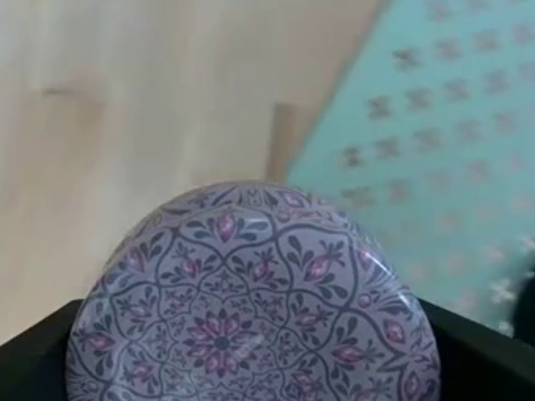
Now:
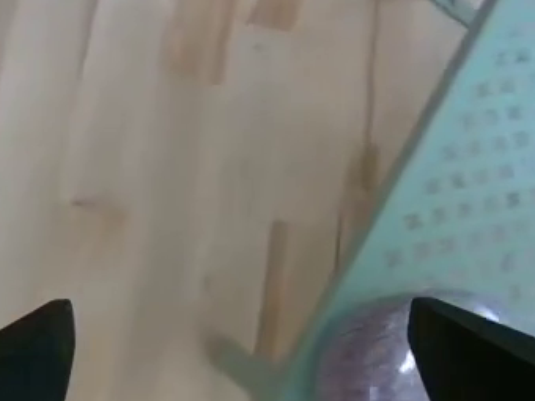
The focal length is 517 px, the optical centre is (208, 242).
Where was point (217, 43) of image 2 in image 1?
out of view
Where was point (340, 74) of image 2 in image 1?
out of view
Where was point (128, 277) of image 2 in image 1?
[109, 173]
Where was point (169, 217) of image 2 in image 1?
[153, 104]
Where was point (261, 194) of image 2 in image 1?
[261, 72]
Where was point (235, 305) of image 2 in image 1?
hidden
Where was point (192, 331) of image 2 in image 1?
hidden
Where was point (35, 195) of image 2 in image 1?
[4, 85]
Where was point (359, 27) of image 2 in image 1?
out of view
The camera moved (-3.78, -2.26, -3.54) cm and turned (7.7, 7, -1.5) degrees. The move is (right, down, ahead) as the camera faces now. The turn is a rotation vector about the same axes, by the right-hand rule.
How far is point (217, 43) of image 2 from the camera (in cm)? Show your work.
In image 1: out of view, so can't triangulate
Estimated depth ≈ 33.2 cm
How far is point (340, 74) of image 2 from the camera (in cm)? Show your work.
In image 1: out of view, so can't triangulate
Estimated depth ≈ 34.5 cm
